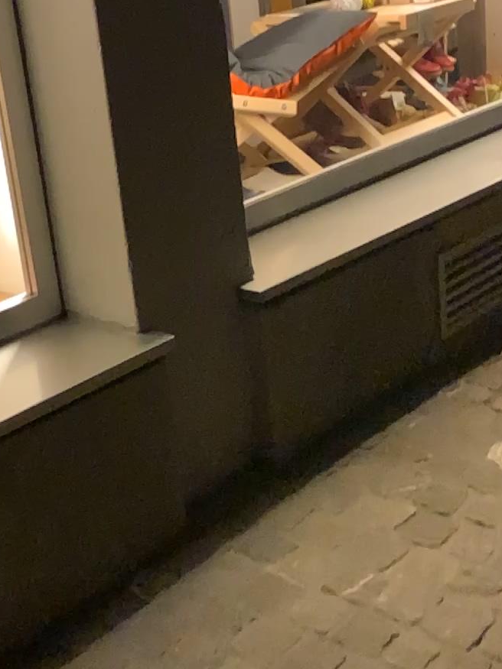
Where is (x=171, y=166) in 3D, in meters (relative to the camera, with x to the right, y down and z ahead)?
(-0.16, -0.33, 2.40)

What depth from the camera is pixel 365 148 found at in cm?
342

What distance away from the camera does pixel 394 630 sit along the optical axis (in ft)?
7.11

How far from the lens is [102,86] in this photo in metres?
2.23

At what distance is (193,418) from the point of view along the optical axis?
2.54m

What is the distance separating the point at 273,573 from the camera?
7.73 ft

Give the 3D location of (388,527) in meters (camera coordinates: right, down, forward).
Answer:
(0.27, 0.39, 2.47)

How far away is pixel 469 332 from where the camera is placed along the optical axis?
10.6 feet

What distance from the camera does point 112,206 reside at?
232 cm

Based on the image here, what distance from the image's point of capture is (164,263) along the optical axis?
8.01ft

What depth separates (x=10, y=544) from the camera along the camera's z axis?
2150 millimetres

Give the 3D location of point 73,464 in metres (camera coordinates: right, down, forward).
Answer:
(-0.33, 0.24, 2.25)
